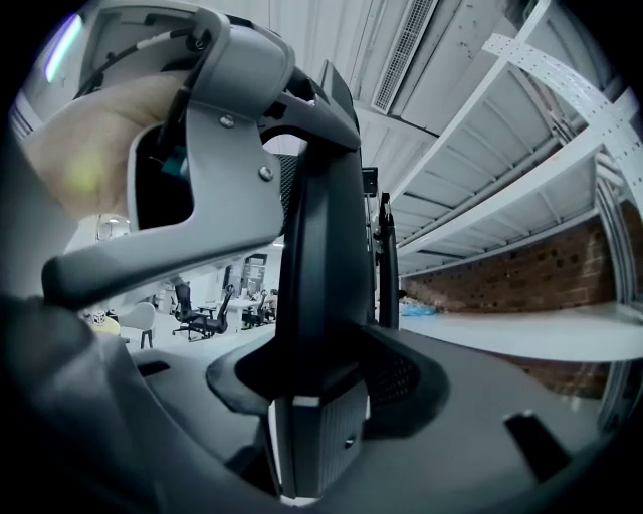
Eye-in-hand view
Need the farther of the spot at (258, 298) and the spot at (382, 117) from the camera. The spot at (258, 298)
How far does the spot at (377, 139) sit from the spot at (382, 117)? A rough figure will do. 0.5 metres
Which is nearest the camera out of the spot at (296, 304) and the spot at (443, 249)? The spot at (296, 304)
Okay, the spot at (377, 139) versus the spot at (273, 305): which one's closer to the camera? The spot at (377, 139)
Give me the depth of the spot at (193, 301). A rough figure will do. 3.7 metres
